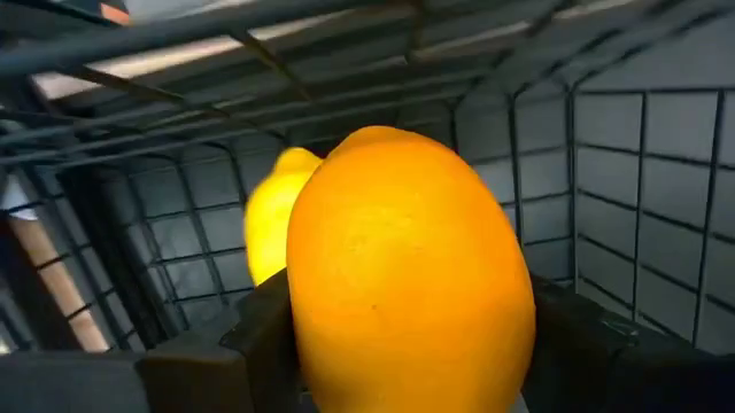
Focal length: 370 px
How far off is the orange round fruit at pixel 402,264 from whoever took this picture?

The camera is 6.9 centimetres from the orange round fruit at pixel 402,264.

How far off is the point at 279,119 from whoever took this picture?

The camera is 17.5 centimetres from the point at 279,119.

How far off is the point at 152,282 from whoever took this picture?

The camera is 20.4 centimetres from the point at 152,282.

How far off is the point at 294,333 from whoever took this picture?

The camera is 8.4 centimetres from the point at 294,333.

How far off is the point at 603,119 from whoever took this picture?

The camera is 17.3 centimetres from the point at 603,119.

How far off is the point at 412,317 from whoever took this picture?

The camera is 6.8 centimetres from the point at 412,317.

